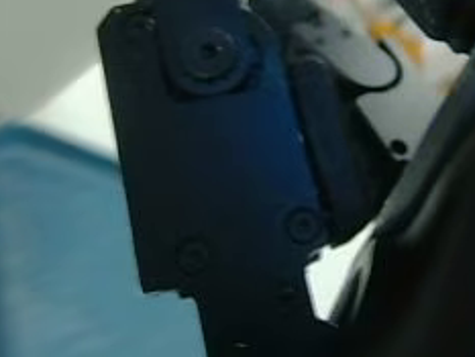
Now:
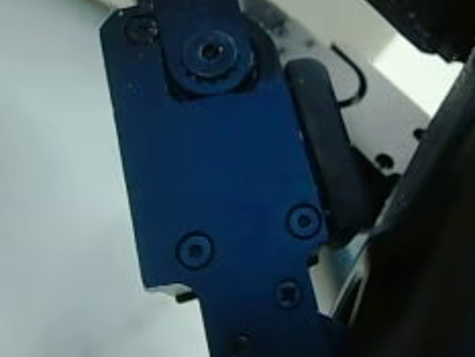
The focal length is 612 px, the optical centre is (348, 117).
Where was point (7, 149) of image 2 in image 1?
out of view
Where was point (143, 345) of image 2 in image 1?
out of view
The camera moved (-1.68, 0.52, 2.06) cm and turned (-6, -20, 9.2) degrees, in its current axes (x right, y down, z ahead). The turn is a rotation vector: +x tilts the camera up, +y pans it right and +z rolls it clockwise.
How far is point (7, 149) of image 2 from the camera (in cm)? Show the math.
Match in image 1: out of view, so can't triangulate
Depth by eye ≈ 18.7 cm
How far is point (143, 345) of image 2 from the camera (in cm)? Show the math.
Match in image 1: out of view, so can't triangulate
Depth by eye ≈ 17.4 cm
